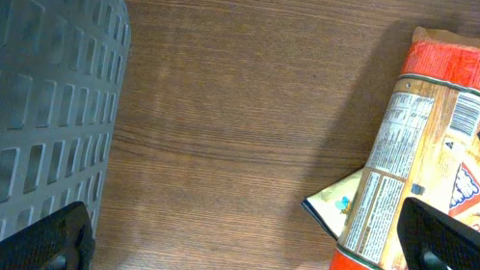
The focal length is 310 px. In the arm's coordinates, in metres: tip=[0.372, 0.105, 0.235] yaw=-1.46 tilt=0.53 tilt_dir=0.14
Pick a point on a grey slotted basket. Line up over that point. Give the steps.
Grey slotted basket: at (15, 77)
Where the gripper would land: (249, 154)
Gap right in the picture ~ -0.125 m
Gap up in the picture ~ 0.053 m
Picture right, in the arm's axes = (cos(yaw), sin(yaw)) = (cos(-1.46), sin(-1.46)) = (0.111, -0.994)
Picture up, in the arm's axes = (-sin(yaw), cos(yaw)) = (0.994, 0.111)
Move = gap right * picture right + gap up * picture up = -0.125 * (0.111, -0.994) + 0.053 * (0.994, 0.111) = (0.039, 0.130) m
Goal = tip + move = (0.372, 0.105) + (0.039, 0.130) = (0.411, 0.235) m
Distance to move = sqrt(0.039**2 + 0.130**2) = 0.136 m
Lined up already (within 0.02 m)? 0.136 >= 0.02, so no
